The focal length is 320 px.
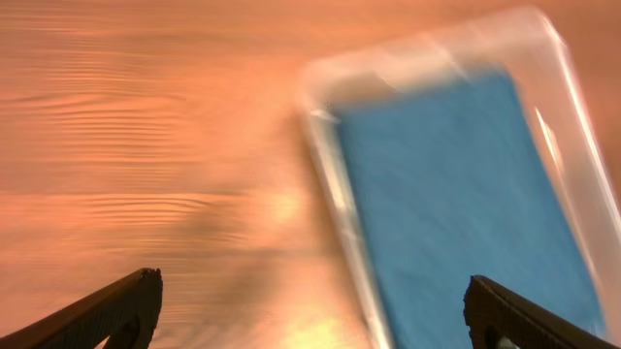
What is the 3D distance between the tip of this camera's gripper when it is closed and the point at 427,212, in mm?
259

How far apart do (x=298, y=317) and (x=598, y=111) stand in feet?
1.767

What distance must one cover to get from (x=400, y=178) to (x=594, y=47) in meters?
0.433

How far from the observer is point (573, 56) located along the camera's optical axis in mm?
479

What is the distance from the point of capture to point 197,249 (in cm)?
38.6

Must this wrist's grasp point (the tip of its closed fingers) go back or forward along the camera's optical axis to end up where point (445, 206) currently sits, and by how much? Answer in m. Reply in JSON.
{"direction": "forward", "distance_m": 0.231}

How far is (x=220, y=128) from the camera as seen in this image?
40.2 cm

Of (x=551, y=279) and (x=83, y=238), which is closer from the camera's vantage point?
(x=551, y=279)

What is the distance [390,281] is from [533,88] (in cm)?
37.6

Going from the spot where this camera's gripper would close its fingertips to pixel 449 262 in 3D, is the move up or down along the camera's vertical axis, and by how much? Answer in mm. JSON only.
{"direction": "down", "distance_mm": 55}

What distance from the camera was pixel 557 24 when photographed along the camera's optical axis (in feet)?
1.575

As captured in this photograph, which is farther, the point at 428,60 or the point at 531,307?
the point at 428,60

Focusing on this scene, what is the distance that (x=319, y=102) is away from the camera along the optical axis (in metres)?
0.420

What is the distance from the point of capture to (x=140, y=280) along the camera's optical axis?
85mm

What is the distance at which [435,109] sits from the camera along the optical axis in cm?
33.4

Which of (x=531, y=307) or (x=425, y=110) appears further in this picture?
(x=425, y=110)

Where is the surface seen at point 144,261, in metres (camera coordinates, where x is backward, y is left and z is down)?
(-0.377, 0.202, 0.104)

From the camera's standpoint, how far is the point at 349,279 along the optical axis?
0.407 meters

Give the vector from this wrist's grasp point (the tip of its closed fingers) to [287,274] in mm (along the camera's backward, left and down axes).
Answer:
(-302, 29, 92)

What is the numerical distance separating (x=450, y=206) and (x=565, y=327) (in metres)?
0.280

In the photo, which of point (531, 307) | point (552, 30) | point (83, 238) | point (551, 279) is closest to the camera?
point (531, 307)

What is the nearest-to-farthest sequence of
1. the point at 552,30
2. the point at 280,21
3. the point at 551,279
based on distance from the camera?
1. the point at 551,279
2. the point at 280,21
3. the point at 552,30

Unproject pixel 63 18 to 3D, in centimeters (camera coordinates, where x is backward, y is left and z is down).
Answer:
(-38.8, 30.9, -19.5)

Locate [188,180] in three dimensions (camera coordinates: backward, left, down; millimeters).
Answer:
(-391, 153, 7)

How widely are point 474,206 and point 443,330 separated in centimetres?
12.9

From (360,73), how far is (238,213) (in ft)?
0.812

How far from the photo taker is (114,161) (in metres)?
0.382
